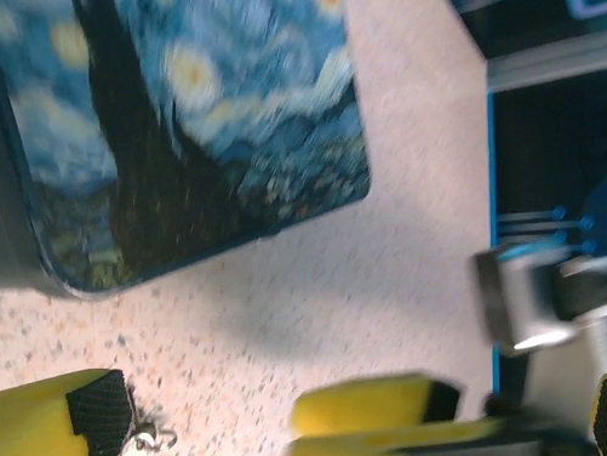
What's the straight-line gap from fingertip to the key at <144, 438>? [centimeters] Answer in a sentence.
Measured from the fingertips, the key at <144, 438> is 16.5 cm away.
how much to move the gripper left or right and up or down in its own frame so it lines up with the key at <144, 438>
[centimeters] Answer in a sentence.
The in-plane displacement from the gripper axis to the key at <144, 438> amounts to 9.6 cm left and 11.1 cm down.
